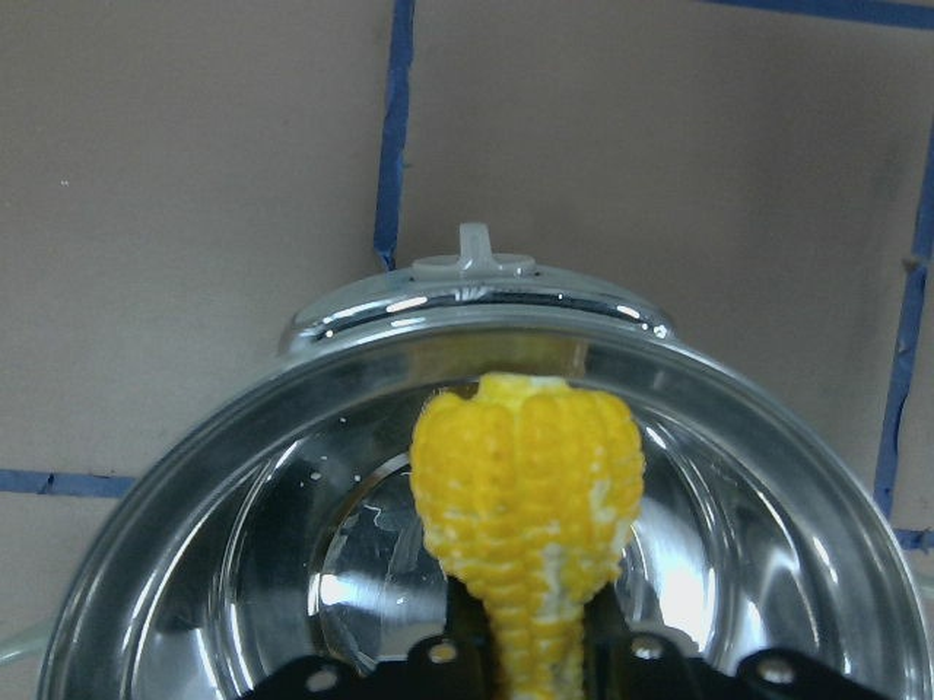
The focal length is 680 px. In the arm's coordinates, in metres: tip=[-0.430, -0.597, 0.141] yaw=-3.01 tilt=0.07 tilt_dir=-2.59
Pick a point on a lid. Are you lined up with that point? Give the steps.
Lid: at (264, 547)
Spot straight below the gripper: (523, 595)
Gap right in the image ~ -0.083 m
Gap up in the image ~ -0.019 m (as if seen from straight overhead; perspective puts the point's pixel above the landing spot)
Image right, in the arm's axes = (cos(yaw), sin(yaw)) = (cos(-3.01), sin(-3.01)) = (-0.991, -0.131)
Image up, in the arm's axes = (-sin(yaw), cos(yaw)) = (0.131, -0.991)
Move = gap right * image right + gap up * image up = -0.083 * (-0.991, -0.131) + (-0.019) * (0.131, -0.991) = (0.080, 0.030) m
Goal = tip + move = (-0.430, -0.597) + (0.080, 0.030) = (-0.350, -0.567) m
Distance to move = sqrt(0.080**2 + 0.030**2) = 0.085 m
Lined up (within 0.02 m)? 0.085 >= 0.02, so no
